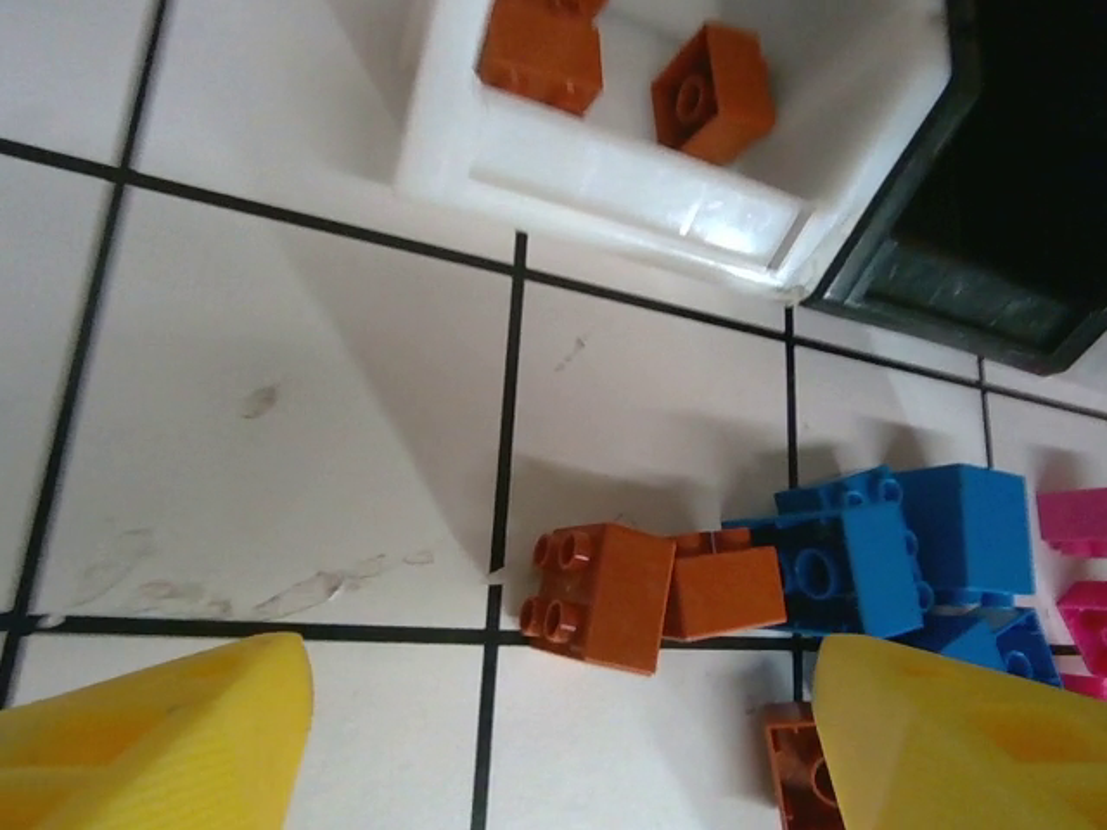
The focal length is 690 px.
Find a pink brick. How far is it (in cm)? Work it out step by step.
Location: (1069, 517)
Edge pixels: (1071, 491), (1071, 554)
Span in the image = 554 - 491 = 63 px
Actual span ≈ 2.4 cm
Depth = focal length * actual span / span in the image = 690 * 2.4 / 63 = 26.3 cm
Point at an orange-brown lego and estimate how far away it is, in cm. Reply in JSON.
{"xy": [713, 99], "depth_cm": 20.3}
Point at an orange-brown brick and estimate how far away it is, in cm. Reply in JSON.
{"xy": [540, 52], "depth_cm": 17.2}
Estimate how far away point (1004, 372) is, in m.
0.279
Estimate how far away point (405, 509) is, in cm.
17.0
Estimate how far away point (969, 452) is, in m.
0.261
